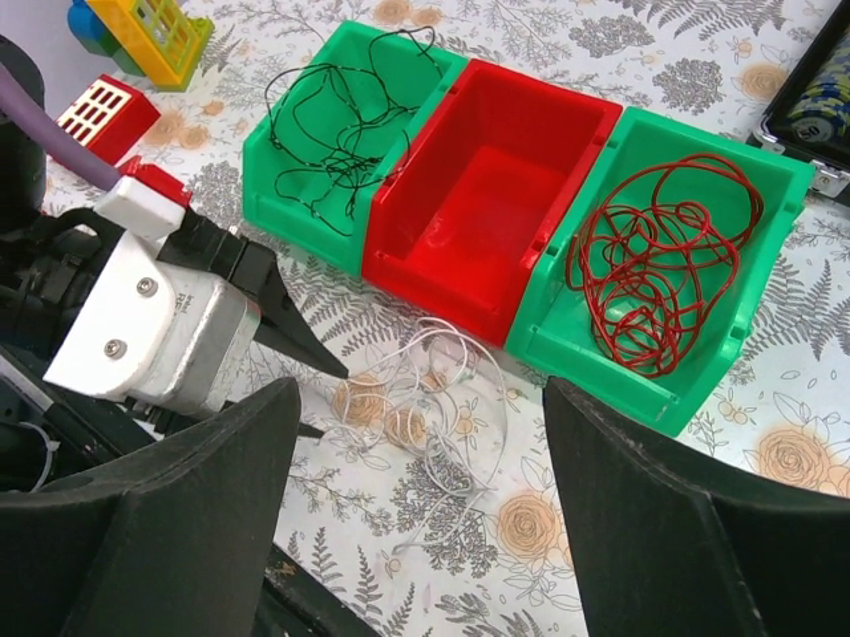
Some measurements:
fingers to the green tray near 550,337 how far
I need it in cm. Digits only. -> 20.2
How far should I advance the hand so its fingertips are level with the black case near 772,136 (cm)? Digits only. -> 26.7
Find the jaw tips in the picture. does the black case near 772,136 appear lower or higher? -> higher
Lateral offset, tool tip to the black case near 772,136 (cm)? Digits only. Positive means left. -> -25.3
